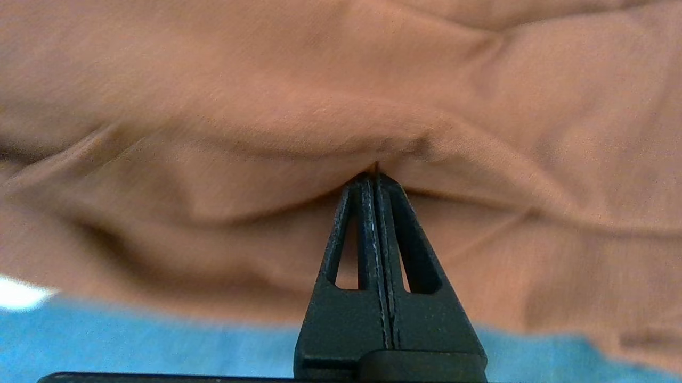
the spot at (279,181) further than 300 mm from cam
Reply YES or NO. NO
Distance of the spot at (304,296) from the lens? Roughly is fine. Close to 16 cm.
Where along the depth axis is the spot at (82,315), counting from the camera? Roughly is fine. Maybe 16 cm.
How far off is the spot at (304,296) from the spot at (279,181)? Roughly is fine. Looks like 5 cm.
